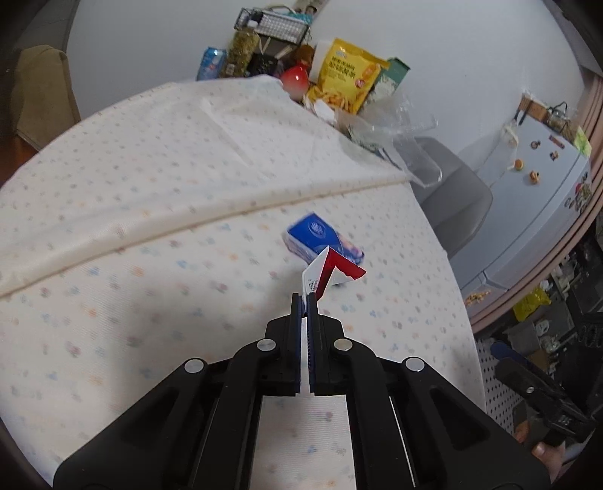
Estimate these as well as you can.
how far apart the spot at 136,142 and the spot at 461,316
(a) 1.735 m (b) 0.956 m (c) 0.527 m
c
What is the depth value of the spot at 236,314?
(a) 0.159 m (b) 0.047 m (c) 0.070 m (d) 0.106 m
a
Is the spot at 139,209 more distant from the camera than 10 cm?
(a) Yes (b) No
a
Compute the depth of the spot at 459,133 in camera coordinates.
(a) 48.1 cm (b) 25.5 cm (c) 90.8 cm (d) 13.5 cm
c
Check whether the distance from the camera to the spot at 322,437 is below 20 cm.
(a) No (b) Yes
b
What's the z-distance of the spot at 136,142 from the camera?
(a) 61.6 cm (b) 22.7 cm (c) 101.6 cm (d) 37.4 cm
b
